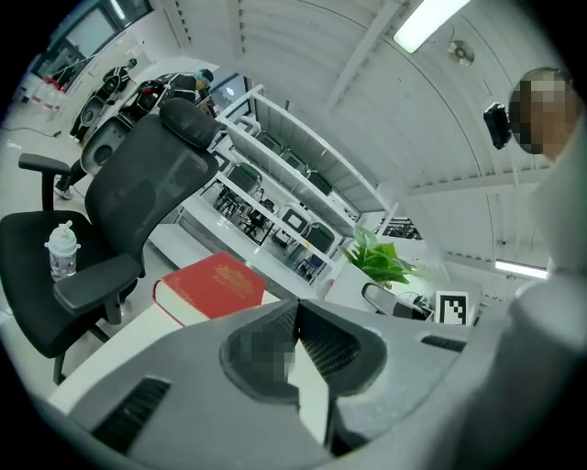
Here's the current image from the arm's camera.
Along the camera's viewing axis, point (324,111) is 170.9 centimetres out.
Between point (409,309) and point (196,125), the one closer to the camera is point (409,309).
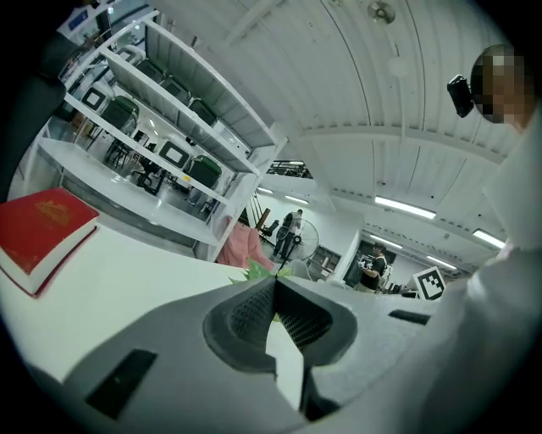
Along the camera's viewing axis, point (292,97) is 154.4 centimetres out.
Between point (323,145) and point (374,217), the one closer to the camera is point (323,145).
